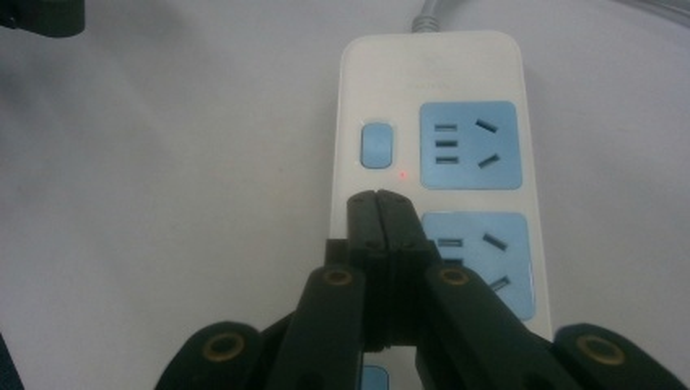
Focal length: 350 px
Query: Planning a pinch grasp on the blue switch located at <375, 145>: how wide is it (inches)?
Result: 0.4 inches
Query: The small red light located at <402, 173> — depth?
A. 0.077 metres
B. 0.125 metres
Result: B. 0.125 metres
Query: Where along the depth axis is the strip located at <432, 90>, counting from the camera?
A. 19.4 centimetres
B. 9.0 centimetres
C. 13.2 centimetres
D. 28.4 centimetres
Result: C. 13.2 centimetres
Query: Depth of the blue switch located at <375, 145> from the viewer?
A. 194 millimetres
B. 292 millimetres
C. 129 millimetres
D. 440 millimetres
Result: C. 129 millimetres
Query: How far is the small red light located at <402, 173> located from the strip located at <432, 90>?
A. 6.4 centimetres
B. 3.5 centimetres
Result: B. 3.5 centimetres
